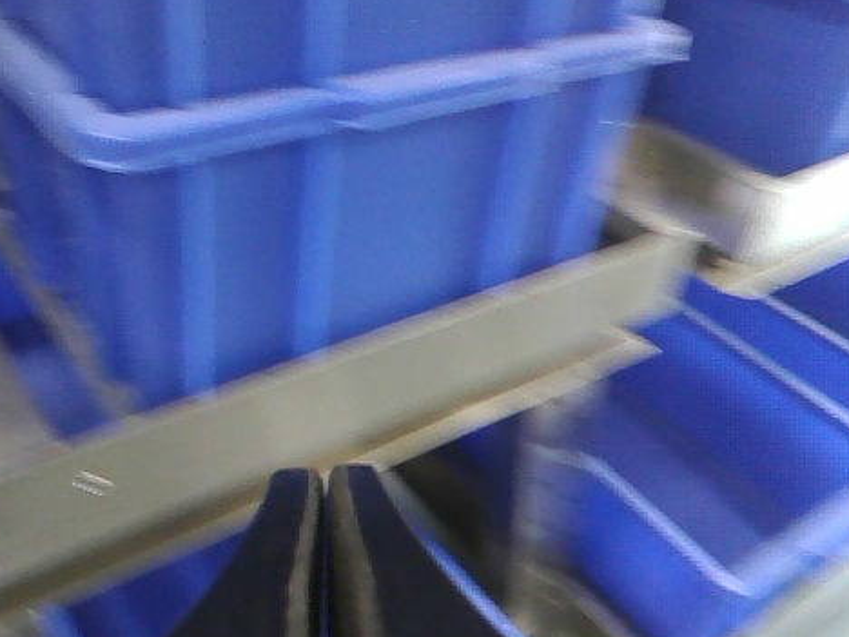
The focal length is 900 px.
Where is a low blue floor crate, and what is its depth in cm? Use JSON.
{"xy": [715, 481], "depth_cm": 115.3}
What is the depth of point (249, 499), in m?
0.44
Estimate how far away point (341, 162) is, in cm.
44.4
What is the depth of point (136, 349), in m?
0.46
